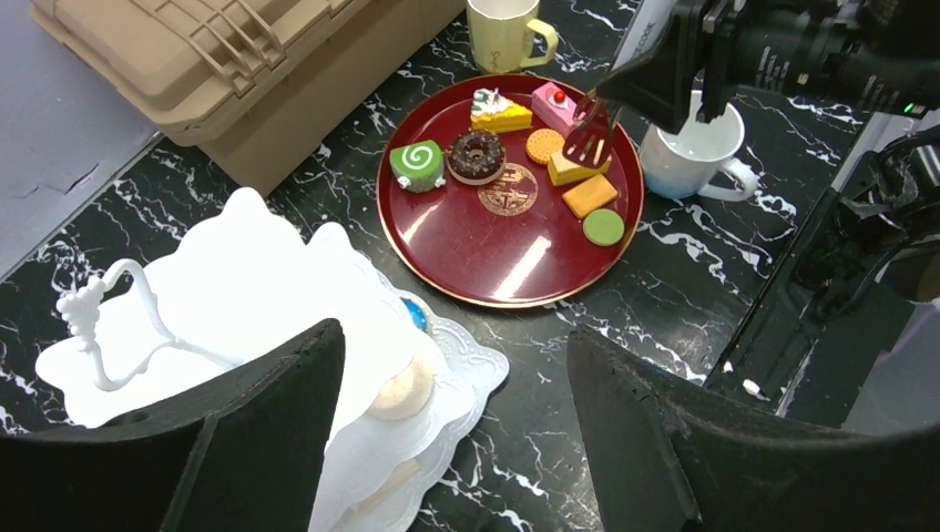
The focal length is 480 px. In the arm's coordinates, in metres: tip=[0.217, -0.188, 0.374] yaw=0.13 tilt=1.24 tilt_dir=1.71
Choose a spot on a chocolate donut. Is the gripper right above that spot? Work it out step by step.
Chocolate donut: at (478, 152)
Going straight down, the gripper lands at: (466, 400)
Error right in the picture ≈ 0.013 m
Error up in the picture ≈ 0.294 m
Picture right, in the arm's axes = (cos(yaw), sin(yaw)) = (cos(0.13), sin(0.13)) = (0.992, 0.130)
Picture up, in the arm's axes = (-sin(yaw), cos(yaw)) = (-0.130, 0.992)
Move = error right × picture right + error up × picture up = 0.013 × (0.992, 0.130) + 0.294 × (-0.130, 0.992) = (-0.025, 0.293) m
New position = tip + move = (0.217, -0.188) + (-0.025, 0.293) = (0.192, 0.105) m
Length of the move = √((-0.025)² + 0.293²) = 0.294 m
Lined up (within 0.02 m)? 0.294 ≥ 0.02, so no
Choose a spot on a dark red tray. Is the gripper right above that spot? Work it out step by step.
Dark red tray: at (491, 241)
Going straight down, the gripper lands at: (466, 400)
Error right in the picture ≈ 0.027 m
Error up in the picture ≈ 0.189 m
Picture right, in the arm's axes = (cos(yaw), sin(yaw)) = (cos(0.13), sin(0.13)) = (0.992, 0.130)
Picture up, in the arm's axes = (-sin(yaw), cos(yaw)) = (-0.130, 0.992)
Move = error right × picture right + error up × picture up = 0.027 × (0.992, 0.130) + 0.189 × (-0.130, 0.992) = (0.002, 0.191) m
New position = tip + move = (0.217, -0.188) + (0.002, 0.191) = (0.219, 0.003) m
Length of the move = √(0.002² + 0.191²) = 0.191 m
Lined up (within 0.02 m)? 0.191 ≥ 0.02, so no
